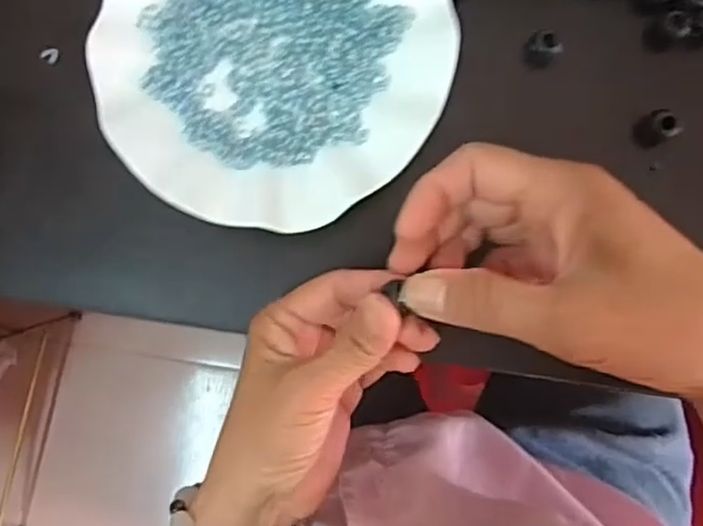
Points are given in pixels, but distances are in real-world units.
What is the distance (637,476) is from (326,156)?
1.141 ft

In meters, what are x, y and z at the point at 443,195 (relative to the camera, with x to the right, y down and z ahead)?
(0.034, -0.027, 0.270)

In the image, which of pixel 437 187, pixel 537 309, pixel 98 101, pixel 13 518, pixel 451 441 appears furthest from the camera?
pixel 13 518

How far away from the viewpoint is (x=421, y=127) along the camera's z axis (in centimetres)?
33.5

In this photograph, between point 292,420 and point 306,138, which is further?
point 306,138

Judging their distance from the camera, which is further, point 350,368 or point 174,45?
point 174,45

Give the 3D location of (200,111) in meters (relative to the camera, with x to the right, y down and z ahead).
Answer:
(-0.084, -0.083, 0.345)

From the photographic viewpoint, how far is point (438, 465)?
15.36 inches

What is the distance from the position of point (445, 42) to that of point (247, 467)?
8.95 inches

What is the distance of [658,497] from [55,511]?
5.600ft

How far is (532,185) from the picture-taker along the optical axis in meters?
0.254

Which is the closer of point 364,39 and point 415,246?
point 415,246

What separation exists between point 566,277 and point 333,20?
0.615 ft

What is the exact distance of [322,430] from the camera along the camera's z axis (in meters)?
0.276

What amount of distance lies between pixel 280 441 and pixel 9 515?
0.944 metres

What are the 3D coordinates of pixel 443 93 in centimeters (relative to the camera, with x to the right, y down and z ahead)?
(4.3, -8.5, 33.6)

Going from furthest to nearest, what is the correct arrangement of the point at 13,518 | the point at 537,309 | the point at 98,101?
the point at 13,518 > the point at 98,101 > the point at 537,309

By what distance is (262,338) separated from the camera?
0.293m

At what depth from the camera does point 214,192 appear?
0.332 m

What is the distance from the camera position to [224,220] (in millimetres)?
327

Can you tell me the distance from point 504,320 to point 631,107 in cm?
18.2

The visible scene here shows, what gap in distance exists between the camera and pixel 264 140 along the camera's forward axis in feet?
1.126

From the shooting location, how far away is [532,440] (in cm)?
51.8
